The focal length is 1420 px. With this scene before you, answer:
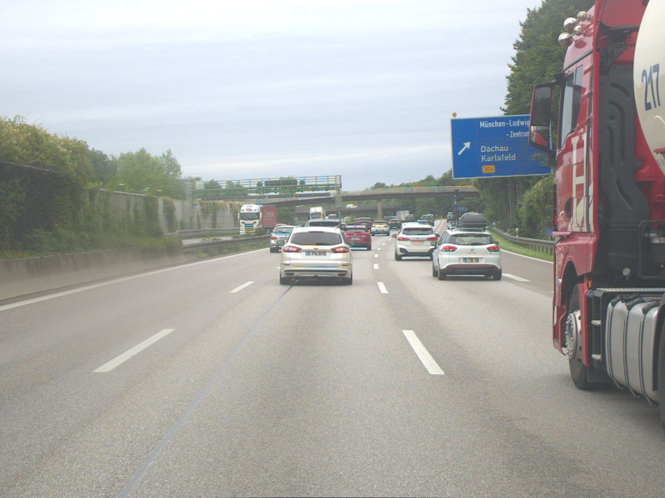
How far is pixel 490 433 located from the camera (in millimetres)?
10483

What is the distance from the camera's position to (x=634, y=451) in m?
9.70

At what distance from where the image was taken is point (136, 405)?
464 inches

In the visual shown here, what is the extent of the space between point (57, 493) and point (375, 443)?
2681mm

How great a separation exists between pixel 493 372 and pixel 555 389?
1544 mm

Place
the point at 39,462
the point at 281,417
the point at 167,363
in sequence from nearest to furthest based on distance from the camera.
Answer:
1. the point at 39,462
2. the point at 281,417
3. the point at 167,363

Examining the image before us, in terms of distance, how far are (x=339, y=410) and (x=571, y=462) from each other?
2835mm

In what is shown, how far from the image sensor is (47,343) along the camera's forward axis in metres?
17.9

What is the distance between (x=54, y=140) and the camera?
34.3 meters

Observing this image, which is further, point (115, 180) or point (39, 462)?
point (115, 180)

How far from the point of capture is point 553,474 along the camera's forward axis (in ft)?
29.1

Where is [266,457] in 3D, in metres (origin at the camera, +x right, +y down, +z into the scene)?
(-0.44, 1.36, 9.35)

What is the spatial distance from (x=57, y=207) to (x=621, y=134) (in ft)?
89.3

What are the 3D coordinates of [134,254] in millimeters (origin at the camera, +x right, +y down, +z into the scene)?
(-5974, 173, 42924)

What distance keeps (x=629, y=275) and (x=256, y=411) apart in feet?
10.5

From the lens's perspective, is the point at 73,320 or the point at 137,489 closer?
the point at 137,489

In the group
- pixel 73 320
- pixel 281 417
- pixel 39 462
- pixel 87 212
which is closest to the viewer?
pixel 39 462

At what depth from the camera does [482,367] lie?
15.3 meters

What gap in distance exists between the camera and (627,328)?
11.3 m

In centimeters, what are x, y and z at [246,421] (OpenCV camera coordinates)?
(-67, 134, 1105)

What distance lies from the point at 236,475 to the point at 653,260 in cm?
432

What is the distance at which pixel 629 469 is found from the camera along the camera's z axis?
8945 mm

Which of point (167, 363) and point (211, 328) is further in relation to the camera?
point (211, 328)
